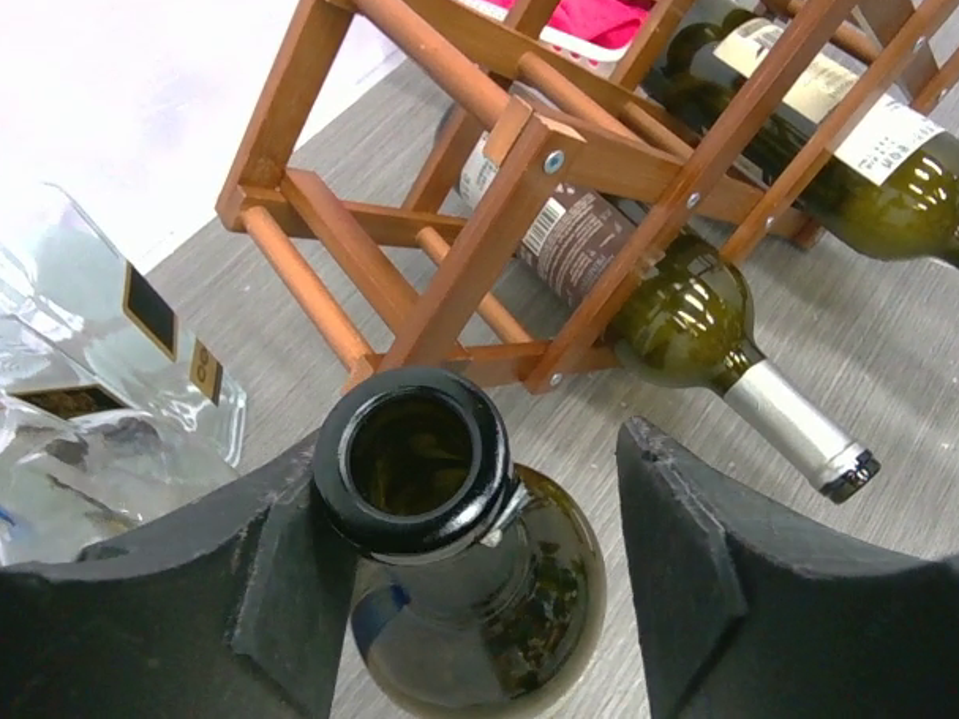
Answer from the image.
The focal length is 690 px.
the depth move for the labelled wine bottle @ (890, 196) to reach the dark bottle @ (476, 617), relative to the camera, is closer
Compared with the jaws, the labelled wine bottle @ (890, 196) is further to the right in the image.
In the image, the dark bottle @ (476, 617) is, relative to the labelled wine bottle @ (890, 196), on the left.
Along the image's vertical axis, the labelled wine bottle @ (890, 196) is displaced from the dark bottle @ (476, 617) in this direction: up.
